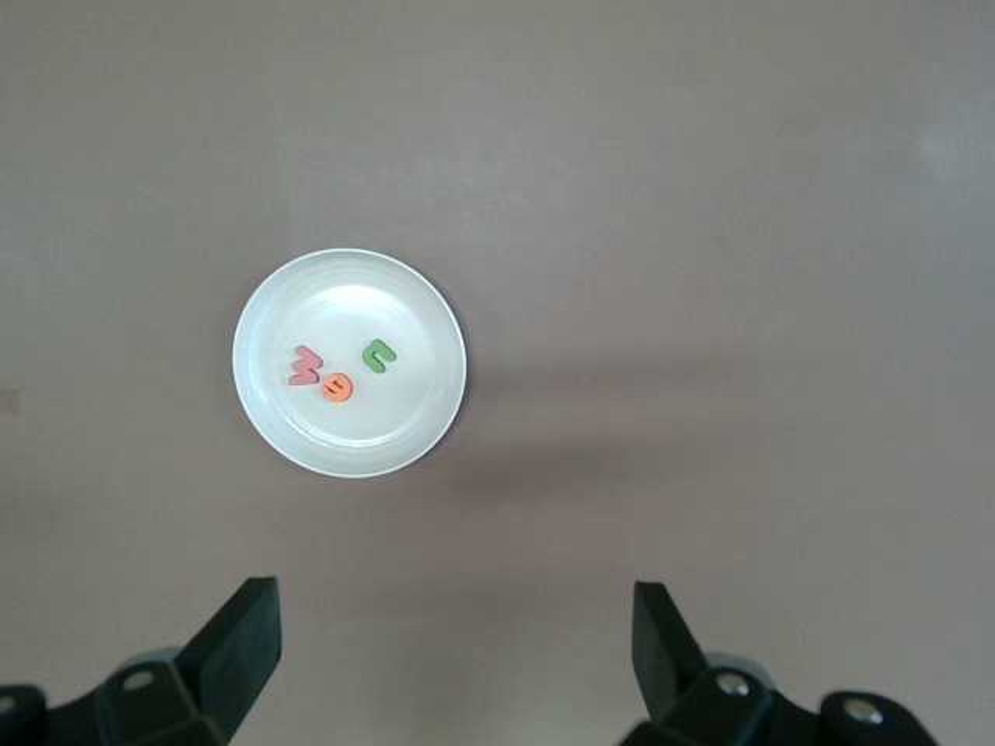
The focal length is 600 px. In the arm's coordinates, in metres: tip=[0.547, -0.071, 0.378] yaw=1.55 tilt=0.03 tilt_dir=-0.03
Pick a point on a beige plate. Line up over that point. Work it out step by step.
Beige plate: pixel (350, 448)
Spot straight below the gripper: (485, 380)
Error right in the image ≈ -0.123 m
Error up in the image ≈ -0.060 m
Image right, in the arm's axes = (cos(yaw), sin(yaw)) = (cos(1.55), sin(1.55)) = (0.021, 1.000)
Image up, in the arm's axes = (-sin(yaw), cos(yaw)) = (-1.000, 0.021)
Move = error right × image right + error up × image up = -0.123 × (0.021, 1.000) + (-0.060) × (-1.000, 0.021) = (0.057, -0.124) m
New position = tip + move = (0.547, -0.071) + (0.057, -0.124) = (0.604, -0.195) m
Length of the move = √(0.057² + (-0.124)²) = 0.136 m
Lined up before moving (within 0.02 m)? 0.136 ≥ 0.02, so no
